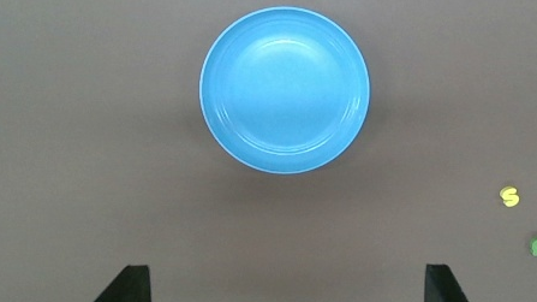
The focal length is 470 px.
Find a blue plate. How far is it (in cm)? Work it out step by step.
Location: (284, 81)
Edge pixels: (200, 90), (369, 90)
Apparent size = 369 − 200 = 169 px
Physical size ≈ 19.8 cm
Distance from the camera = focal length × physical size / apparent size = 470 × 19.8 / 169 = 55.1 cm
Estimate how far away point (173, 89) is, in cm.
56.3
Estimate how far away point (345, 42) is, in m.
0.545
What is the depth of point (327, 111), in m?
0.570
